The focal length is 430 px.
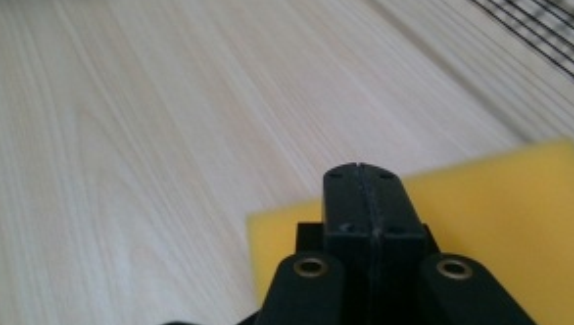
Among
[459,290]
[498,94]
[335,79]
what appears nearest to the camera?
[459,290]

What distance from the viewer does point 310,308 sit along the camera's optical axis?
61mm

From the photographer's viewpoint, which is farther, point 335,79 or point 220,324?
point 335,79

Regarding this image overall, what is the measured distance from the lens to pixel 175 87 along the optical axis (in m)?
0.215

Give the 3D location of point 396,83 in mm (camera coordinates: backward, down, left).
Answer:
(-189, -36, -49)

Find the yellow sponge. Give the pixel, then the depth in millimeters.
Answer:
(527,245), 137 millimeters

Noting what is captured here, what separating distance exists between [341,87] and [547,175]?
3.62 inches

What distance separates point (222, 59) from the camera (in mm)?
217

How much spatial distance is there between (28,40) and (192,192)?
157 mm

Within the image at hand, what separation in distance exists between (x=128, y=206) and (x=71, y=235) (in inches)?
1.03

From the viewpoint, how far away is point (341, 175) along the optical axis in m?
0.103

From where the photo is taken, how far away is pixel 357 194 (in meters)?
0.090

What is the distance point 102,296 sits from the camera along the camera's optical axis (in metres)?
0.169

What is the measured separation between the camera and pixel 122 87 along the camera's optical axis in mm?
222

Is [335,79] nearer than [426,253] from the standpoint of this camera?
No

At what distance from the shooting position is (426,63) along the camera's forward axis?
0.625 ft

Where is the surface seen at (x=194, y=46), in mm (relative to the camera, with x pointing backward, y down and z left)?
(-226, -61, 48)

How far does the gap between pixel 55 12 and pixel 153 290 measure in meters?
0.191
